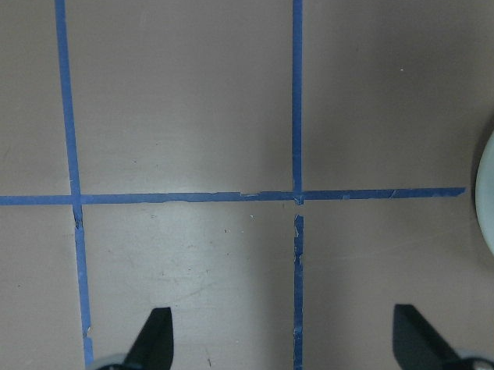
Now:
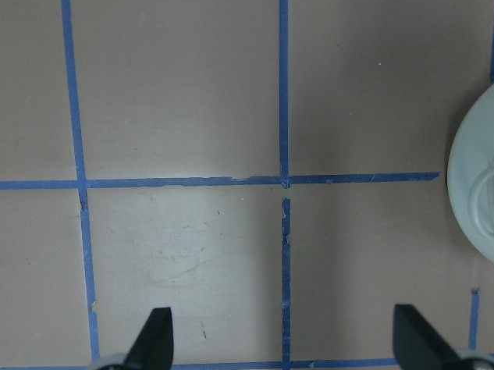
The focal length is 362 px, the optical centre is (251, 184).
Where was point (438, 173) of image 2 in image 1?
[464, 189]
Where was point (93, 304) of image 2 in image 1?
[88, 329]
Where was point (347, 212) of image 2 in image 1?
[365, 231]
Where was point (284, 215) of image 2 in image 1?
[297, 234]
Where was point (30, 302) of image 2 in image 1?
[20, 327]
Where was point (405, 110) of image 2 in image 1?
[429, 120]
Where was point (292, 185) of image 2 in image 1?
[305, 201]
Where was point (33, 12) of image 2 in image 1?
[23, 12]
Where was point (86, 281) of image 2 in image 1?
[80, 304]
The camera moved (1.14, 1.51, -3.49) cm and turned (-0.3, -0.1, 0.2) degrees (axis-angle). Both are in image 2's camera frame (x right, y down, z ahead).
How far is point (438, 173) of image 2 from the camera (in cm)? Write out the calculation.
Match in image 1: (464, 189)
Lens distortion: small
Corrected for the turn = (464, 189) rotated by (0.3, 0.1, -0.2) degrees = (465, 186)
Disparity in x = 465 − 438 = 27 px
Pixels from centre = 465 − 251 = 214 px
Depth = (focal length × move right − pixels from centre × move ahead) / disparity = (362 × 1.14 − 214 × (-3.49)) / 27 = (412.68 − (-746.86)) / 27 = 1159.54 / 27 = 42.9 cm
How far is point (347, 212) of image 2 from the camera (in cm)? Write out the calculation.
Match in image 1: (365, 231)
Lens distortion: small
Corrected for the turn = (365, 231) rotated by (0.3, 0.1, -0.2) degrees = (366, 229)
Disparity in x = 366 − 347 = 19 px
Pixels from centre = 366 − 251 = 115 px
Depth = (focal length × move right − pixels from centre × move ahead) / disparity = (362 × 1.14 − 115 × (-3.49)) / 19 = (412.68 − (-401.35)) / 19 = 814.03 / 19 = 42.8 cm
